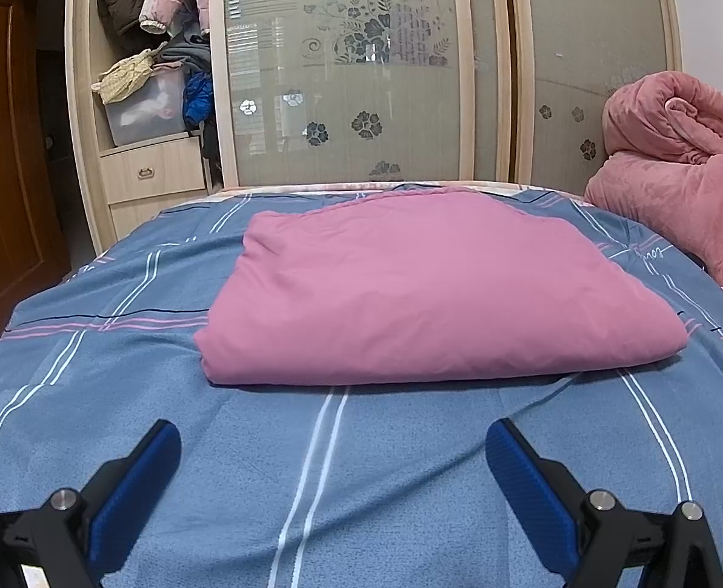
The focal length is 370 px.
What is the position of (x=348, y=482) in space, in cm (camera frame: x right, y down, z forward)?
(-0.7, 12.2, 22.0)

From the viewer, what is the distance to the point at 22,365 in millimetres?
296

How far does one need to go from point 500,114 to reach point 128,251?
1.179 m

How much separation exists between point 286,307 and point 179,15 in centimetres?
139.2

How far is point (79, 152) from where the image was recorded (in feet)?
3.250

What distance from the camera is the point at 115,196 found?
1174mm

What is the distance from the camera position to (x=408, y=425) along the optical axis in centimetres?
26.9

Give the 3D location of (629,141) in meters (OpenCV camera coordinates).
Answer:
(0.804, -0.462, 0.827)

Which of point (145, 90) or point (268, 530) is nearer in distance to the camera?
point (268, 530)

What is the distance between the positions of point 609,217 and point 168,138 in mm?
1403

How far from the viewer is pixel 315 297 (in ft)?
1.053

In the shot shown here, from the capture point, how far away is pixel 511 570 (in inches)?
6.15

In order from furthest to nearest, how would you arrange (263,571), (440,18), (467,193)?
(440,18), (467,193), (263,571)

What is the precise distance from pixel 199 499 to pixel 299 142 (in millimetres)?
1107

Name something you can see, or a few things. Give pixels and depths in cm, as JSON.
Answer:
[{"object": "wardrobe", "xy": [348, 70], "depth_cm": 100.9}, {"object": "pink folded cloth", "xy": [427, 300], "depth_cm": 31.5}, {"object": "bed", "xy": [331, 505], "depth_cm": 19.9}]

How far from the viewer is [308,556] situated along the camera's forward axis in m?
0.170

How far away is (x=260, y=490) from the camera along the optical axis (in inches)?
8.27

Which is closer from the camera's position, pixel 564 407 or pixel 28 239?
pixel 564 407
